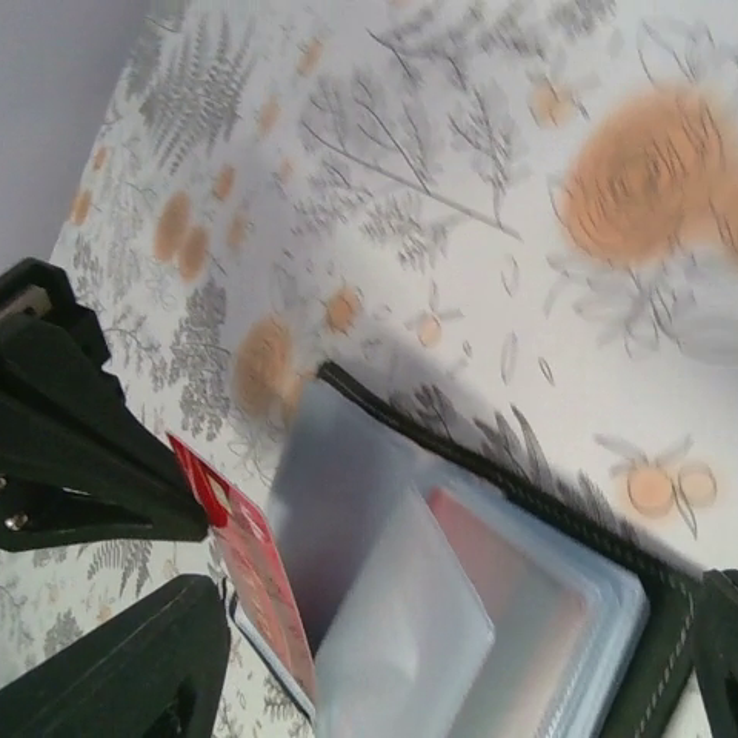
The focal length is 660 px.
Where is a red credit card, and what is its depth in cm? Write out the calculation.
Position in the image: (240, 523)
Endpoints: (212, 468), (313, 696)
Size in pixels = √((313 − 212)² + (696 − 468)²) = 249 px
Physical size ≈ 7.4 cm
Distance = focal length × physical size ÷ size in pixels = 660 × 7.4 ÷ 249 = 19.6 cm
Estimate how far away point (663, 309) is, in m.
0.156
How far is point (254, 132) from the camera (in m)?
0.321
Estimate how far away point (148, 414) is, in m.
0.341
